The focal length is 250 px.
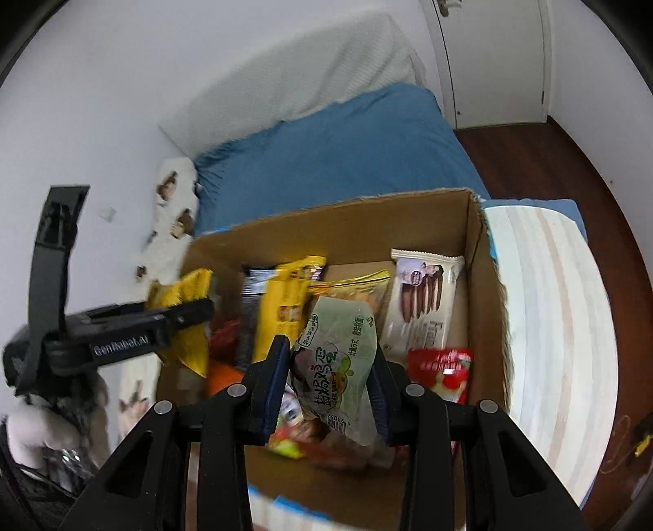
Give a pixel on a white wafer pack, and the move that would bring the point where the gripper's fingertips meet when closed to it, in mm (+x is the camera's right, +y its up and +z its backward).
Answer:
[424, 302], offset (89, 12, -91)

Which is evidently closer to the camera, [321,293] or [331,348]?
[331,348]

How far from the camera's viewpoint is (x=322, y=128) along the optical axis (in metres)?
1.15

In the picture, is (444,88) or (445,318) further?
(444,88)

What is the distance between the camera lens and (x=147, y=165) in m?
1.16

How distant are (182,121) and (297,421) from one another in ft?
5.82

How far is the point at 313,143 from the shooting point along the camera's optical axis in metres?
1.12

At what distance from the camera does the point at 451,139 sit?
79.1cm

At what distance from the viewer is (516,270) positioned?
21.7cm

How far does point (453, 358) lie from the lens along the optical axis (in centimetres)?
18.2

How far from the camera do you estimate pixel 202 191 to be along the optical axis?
1.26 m

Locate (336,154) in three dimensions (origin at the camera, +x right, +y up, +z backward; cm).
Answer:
(4.0, 53.8, -101.5)

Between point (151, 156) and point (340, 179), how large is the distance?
1.26 m

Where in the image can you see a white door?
(497, 61)

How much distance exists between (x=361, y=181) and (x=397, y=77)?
33.10 inches

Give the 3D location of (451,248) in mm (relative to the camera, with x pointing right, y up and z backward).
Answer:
(121, 27, -222)

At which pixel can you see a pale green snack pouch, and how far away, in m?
(338,360), 0.102 m

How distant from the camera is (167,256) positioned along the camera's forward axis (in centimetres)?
107.1

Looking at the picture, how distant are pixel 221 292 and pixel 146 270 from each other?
1075 millimetres

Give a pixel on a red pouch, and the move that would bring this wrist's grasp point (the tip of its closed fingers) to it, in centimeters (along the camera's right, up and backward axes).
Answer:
[441, 367], offset (9.3, -3.9, -5.4)

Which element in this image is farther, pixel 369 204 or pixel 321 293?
pixel 321 293

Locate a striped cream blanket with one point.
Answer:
(559, 326)
